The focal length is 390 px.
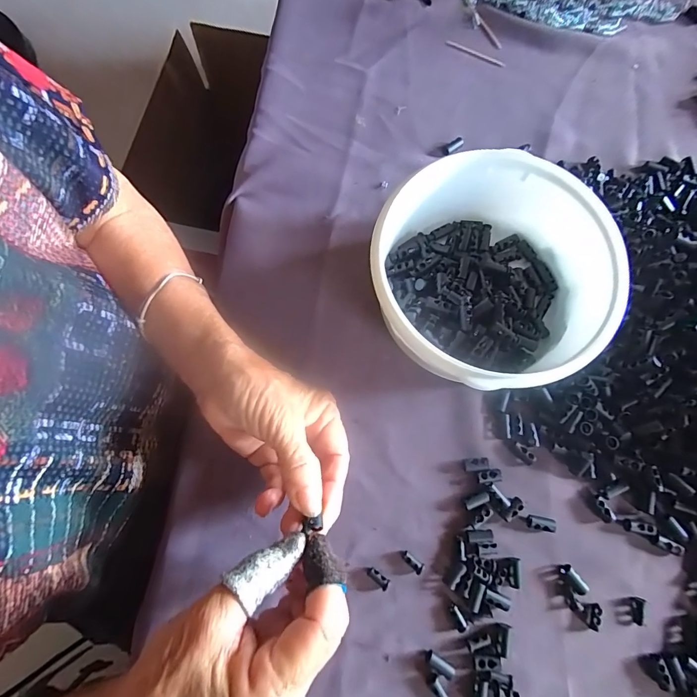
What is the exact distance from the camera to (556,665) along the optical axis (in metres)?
0.26

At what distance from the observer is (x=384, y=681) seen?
10.08 inches

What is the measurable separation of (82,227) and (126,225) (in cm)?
2.7

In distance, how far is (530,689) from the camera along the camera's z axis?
0.834 feet

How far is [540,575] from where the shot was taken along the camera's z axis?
0.27 metres

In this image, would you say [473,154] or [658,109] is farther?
[658,109]

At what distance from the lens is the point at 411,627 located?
265 mm

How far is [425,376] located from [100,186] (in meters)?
0.26

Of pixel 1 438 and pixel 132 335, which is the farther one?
pixel 132 335

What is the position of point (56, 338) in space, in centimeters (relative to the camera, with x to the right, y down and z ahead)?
(-16.4, -0.5, 21.8)

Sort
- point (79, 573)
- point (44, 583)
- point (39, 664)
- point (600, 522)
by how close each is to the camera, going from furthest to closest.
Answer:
point (39, 664), point (600, 522), point (79, 573), point (44, 583)

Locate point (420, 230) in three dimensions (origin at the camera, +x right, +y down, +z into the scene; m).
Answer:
(0.061, -0.100, 0.326)

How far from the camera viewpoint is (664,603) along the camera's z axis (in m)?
0.27

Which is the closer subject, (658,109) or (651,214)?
(651,214)

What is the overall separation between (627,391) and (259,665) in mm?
291

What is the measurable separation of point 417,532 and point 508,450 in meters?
0.09

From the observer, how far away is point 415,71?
1.229 feet

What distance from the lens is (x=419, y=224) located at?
320 millimetres

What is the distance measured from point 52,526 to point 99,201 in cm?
20.8

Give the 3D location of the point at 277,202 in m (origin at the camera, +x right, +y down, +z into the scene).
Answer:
(-0.062, -0.128, 0.338)

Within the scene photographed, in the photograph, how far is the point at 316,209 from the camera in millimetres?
338

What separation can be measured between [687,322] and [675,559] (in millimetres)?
167

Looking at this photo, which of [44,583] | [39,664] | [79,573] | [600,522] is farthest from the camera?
[39,664]
